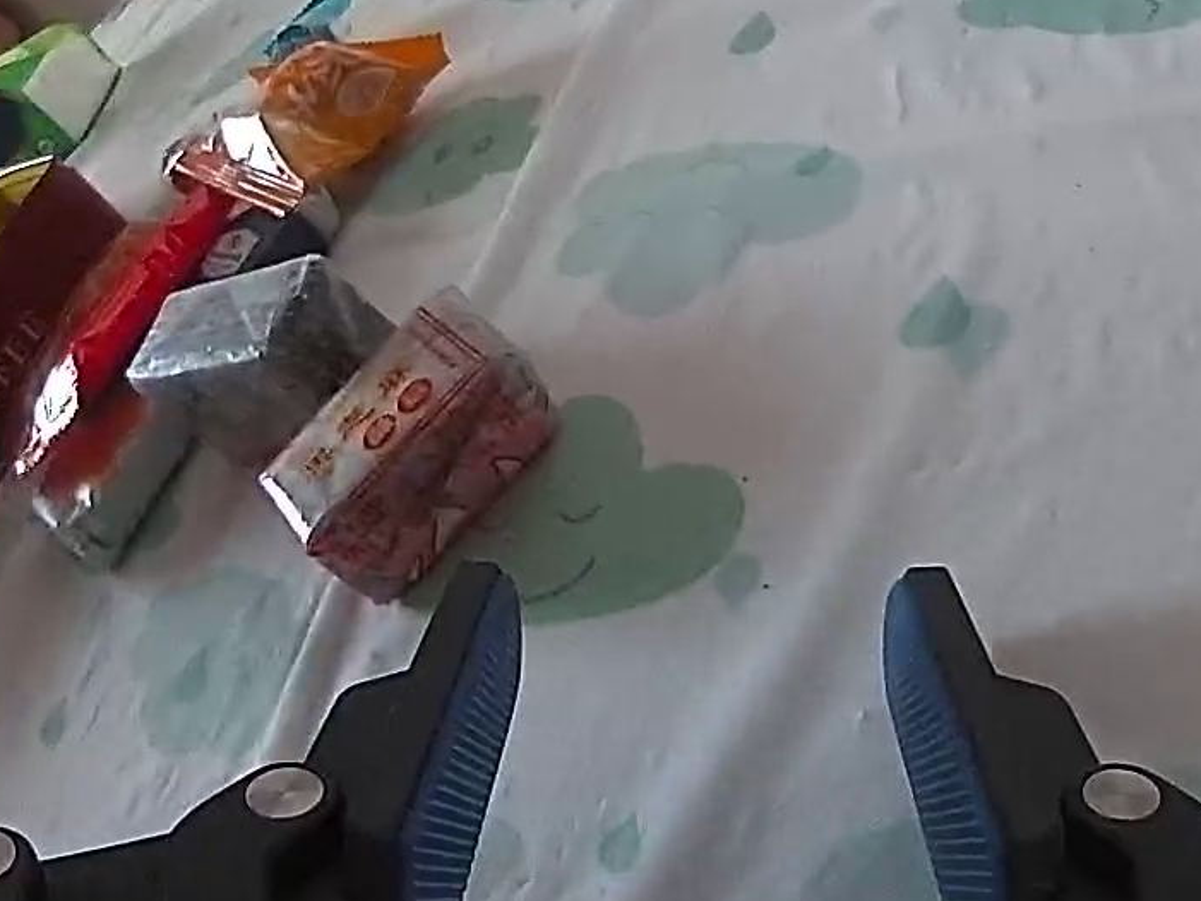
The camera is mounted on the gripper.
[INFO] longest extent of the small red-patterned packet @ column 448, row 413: 5cm.
